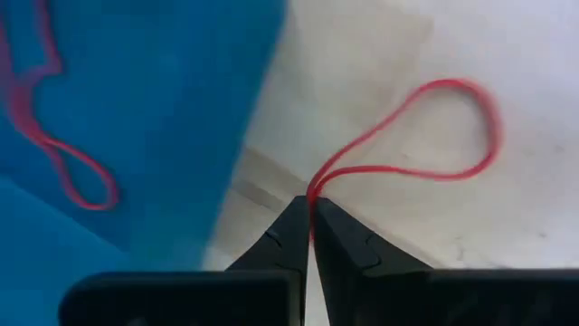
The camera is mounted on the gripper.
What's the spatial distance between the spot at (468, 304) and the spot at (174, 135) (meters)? Roughly 0.136 m.
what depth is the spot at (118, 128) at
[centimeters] It's 15.4 cm away.
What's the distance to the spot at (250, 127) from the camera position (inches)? I'd say 5.2 in.
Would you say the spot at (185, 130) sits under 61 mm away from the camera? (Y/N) N.
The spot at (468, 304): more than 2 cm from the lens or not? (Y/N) Y.
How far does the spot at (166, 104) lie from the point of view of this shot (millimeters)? It's roughly 141 mm from the lens.
